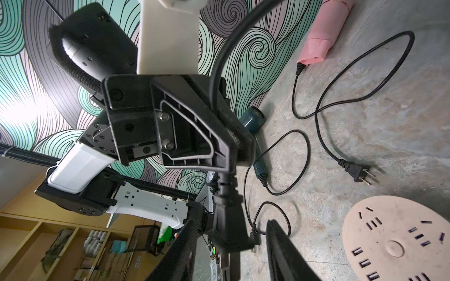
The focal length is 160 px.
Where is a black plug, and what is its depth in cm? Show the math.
Location: (358, 170)
Edges: (353, 180), (357, 163)
Span in pixels = sqrt((357 - 353)**2 + (180 - 163)**2) = 17 px
True span ~ 2.5 cm
Distance from the camera = focal length * true span / span in pixels = 160 * 2.5 / 17 = 23.5 cm
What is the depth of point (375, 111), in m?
0.26
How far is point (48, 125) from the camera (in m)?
0.61
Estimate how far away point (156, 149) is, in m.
0.14
